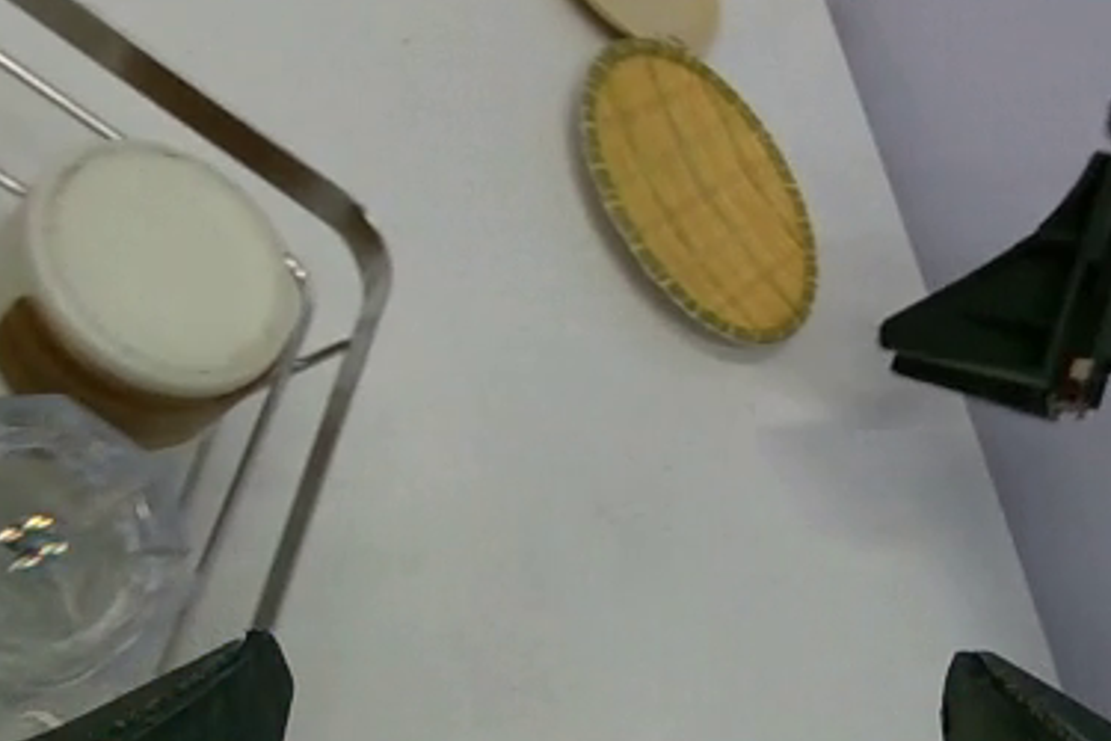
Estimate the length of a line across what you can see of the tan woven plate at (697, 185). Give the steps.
Real size ≈ 17.6 cm
Opposite edges: (606, 52), (792, 331)
Size in the image = √((792 − 606)² + (331 − 52)²) = 335 px
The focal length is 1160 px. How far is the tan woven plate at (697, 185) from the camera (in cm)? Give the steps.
Distance = focal length × real size / size in the image = 1160 × 17.6 / 335 = 60.9 cm
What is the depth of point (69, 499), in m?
0.24
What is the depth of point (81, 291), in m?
0.25
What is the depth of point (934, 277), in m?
0.88
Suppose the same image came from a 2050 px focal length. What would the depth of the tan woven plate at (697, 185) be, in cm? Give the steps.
Distance = focal length × real size / size in the image = 2050 × 17.6 / 335 = 107.7 cm
